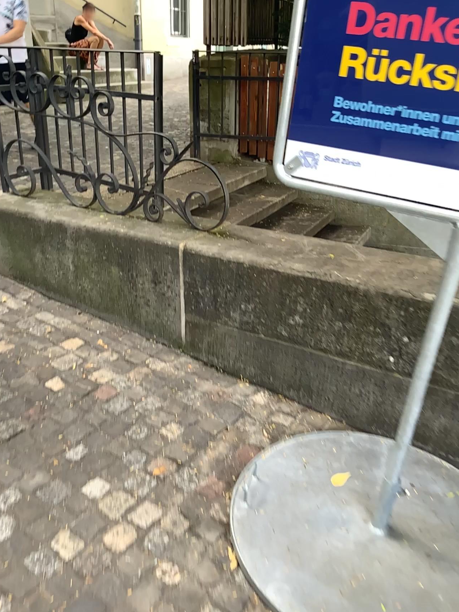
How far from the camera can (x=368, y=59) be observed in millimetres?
1390

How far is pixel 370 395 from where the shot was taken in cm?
228

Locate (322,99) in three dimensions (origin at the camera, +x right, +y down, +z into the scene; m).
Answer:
(0.24, -0.53, 1.47)

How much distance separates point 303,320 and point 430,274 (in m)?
0.51

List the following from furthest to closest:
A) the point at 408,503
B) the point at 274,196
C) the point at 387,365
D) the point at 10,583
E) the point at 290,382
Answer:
the point at 274,196 → the point at 290,382 → the point at 387,365 → the point at 408,503 → the point at 10,583

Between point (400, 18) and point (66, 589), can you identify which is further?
point (66, 589)

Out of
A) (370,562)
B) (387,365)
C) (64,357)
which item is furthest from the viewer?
(64,357)

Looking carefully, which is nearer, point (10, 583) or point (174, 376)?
point (10, 583)

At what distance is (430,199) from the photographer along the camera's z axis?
1421 millimetres

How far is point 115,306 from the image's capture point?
290 centimetres

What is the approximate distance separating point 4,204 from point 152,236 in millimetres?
1090

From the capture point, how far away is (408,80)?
4.45 feet

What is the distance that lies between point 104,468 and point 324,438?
2.74 ft

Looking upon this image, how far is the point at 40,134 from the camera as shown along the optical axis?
12.3 ft

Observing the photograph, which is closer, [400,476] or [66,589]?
[66,589]

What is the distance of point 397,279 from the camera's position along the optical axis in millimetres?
2162

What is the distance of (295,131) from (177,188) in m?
3.03

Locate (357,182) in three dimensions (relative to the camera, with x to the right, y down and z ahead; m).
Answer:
(0.33, -0.32, 1.50)

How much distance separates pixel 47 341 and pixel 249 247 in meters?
1.07

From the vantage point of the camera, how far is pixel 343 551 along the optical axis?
173cm

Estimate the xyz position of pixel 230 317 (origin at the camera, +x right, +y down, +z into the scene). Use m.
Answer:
(0.01, 0.05, 2.52)

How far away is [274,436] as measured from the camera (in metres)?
2.25

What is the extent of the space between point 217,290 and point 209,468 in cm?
80
